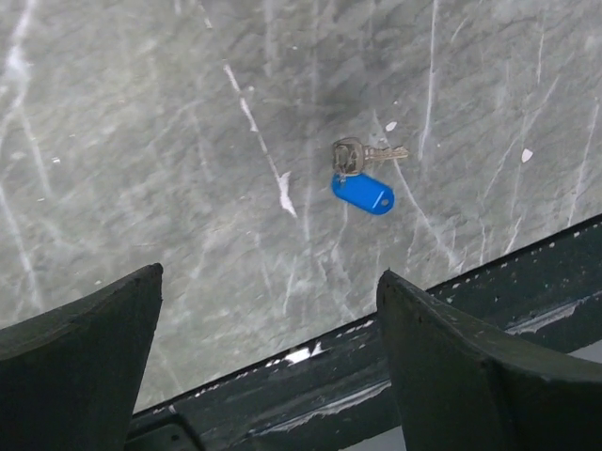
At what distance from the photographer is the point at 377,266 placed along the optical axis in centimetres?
31.5

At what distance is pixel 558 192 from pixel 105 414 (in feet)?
1.098

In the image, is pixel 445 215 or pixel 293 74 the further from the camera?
pixel 445 215

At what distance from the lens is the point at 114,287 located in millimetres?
115

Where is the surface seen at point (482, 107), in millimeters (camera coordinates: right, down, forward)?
(124, -81, 284)

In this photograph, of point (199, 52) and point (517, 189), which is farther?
point (517, 189)

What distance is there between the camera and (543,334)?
0.355m

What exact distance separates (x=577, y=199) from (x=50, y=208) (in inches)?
15.19

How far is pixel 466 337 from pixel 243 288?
23.5 cm

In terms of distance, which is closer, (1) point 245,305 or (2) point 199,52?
(2) point 199,52

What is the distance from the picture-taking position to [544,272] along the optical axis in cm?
33.9

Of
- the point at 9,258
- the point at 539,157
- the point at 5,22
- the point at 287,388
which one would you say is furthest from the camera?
the point at 287,388

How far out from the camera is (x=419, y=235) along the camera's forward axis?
1.022ft

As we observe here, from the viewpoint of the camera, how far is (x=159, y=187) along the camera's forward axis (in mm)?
270

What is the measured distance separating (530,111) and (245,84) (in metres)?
0.200

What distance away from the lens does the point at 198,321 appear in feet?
1.017

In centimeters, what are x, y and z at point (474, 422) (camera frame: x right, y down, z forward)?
(3.1, 3.6, 7.4)

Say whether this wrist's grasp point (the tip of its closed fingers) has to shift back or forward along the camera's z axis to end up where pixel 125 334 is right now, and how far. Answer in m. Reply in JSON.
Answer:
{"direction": "back", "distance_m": 0.035}

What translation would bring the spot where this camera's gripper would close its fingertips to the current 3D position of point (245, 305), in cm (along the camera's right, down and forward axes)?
(-3.0, 4.3, 16.2)

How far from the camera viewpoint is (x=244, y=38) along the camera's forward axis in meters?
0.247

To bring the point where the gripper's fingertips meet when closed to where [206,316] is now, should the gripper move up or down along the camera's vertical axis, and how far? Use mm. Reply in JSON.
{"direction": "down", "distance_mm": 51}

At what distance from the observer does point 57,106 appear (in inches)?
9.60

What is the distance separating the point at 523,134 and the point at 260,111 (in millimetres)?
189

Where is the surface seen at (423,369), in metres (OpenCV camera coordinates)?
(0.030, 0.035, 0.100)

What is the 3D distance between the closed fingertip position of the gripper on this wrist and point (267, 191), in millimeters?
140

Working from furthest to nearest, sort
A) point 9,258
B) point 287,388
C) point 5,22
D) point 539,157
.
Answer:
point 287,388, point 539,157, point 9,258, point 5,22

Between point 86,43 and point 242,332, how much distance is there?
22.5cm
